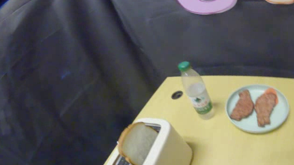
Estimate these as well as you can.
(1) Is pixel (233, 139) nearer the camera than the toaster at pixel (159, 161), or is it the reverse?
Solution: toaster at pixel (159, 161)
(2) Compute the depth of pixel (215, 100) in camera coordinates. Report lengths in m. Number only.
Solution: 0.548
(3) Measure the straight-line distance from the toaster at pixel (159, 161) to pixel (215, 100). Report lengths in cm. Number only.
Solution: 38.7
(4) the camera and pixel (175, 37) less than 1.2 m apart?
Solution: yes
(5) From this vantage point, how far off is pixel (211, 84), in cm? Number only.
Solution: 65.3
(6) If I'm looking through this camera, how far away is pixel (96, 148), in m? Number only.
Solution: 0.784
